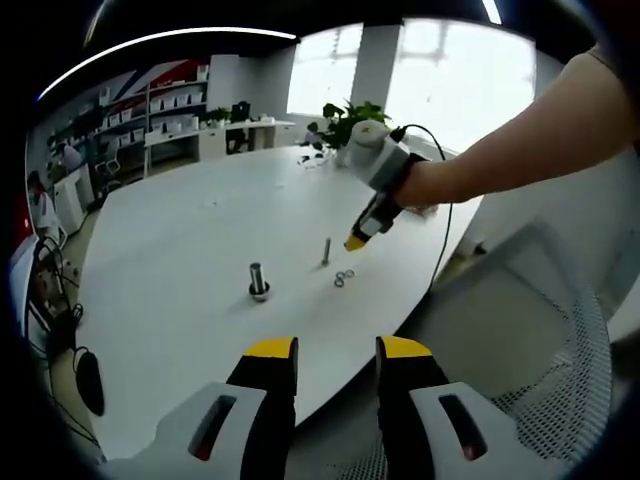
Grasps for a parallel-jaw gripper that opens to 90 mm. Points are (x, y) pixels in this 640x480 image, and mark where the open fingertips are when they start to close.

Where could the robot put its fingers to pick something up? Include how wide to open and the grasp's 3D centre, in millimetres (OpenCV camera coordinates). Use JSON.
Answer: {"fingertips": [[238, 284], [277, 278]], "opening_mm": 64, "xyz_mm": [-120, 59, 318]}

